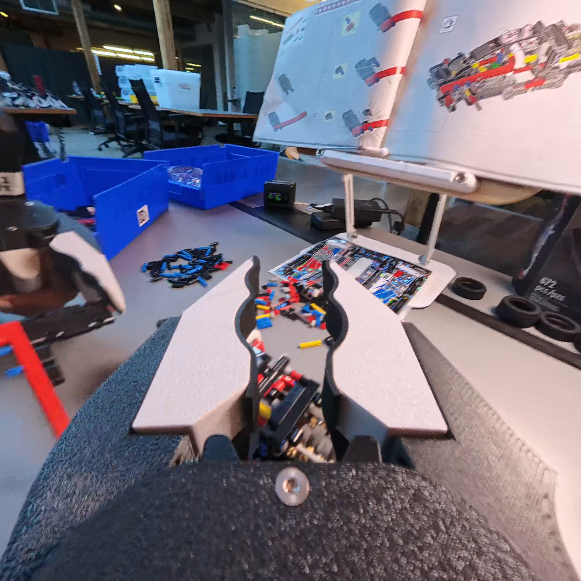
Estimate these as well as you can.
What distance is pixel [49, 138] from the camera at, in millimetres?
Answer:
4138
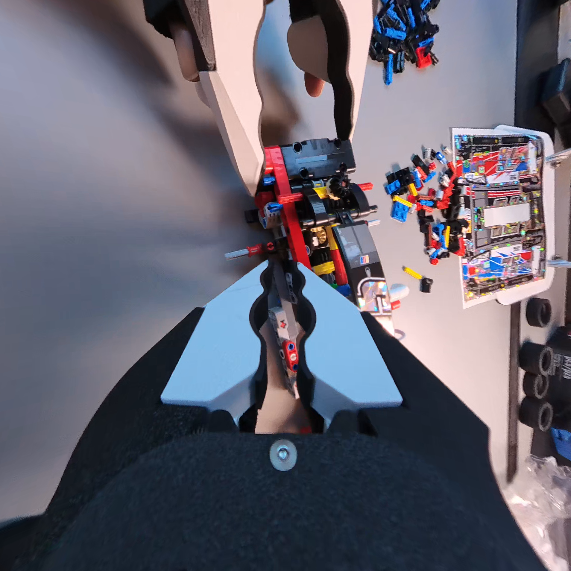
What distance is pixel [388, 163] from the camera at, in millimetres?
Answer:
231
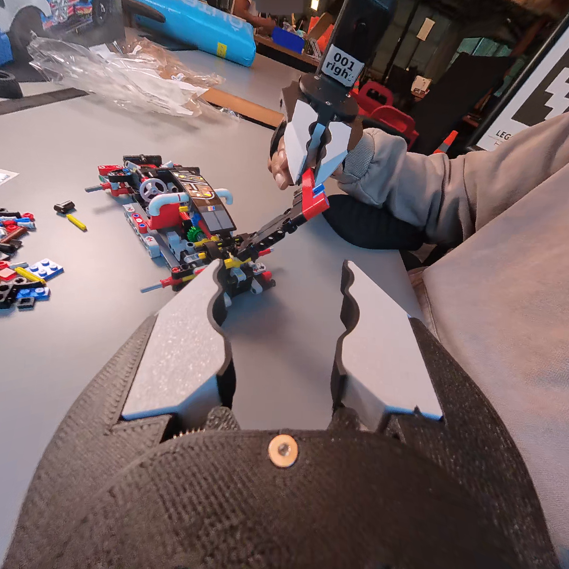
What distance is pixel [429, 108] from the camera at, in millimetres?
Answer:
1103
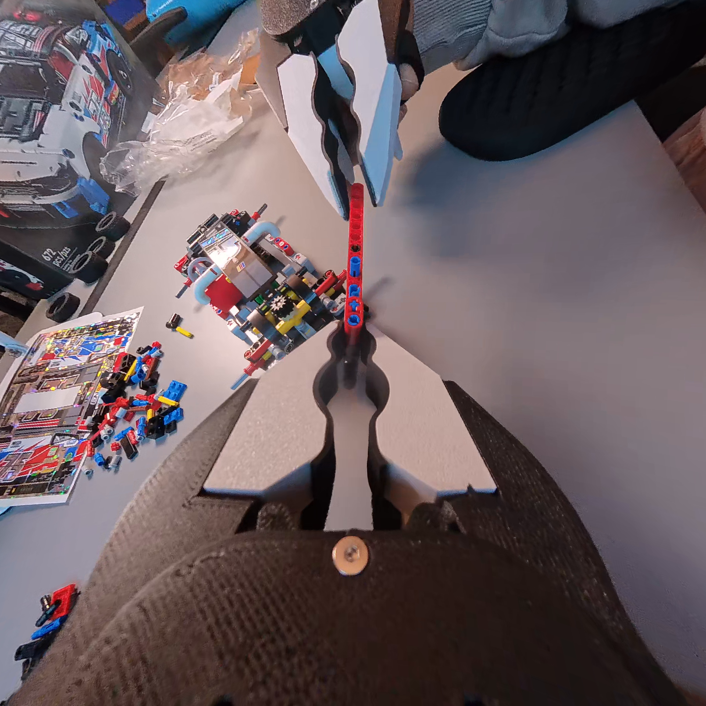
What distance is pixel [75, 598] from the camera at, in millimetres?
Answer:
201
